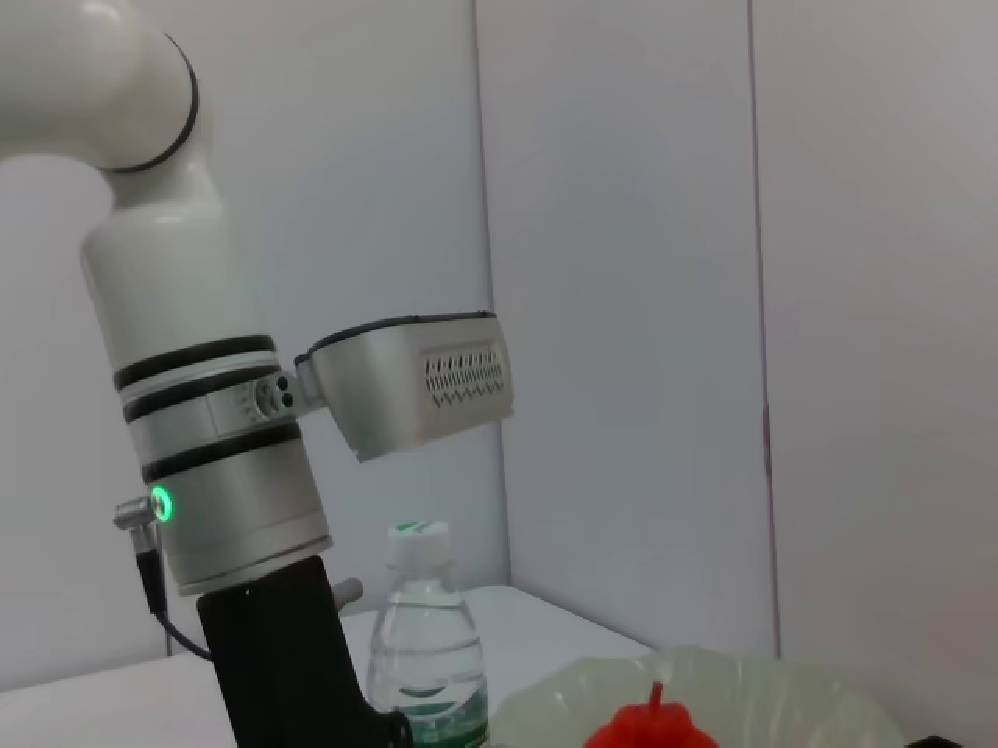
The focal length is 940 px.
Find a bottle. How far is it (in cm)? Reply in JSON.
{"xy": [428, 655], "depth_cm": 45.2}
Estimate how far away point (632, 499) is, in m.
0.804
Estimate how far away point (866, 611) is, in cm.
59.3
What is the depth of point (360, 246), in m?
0.933
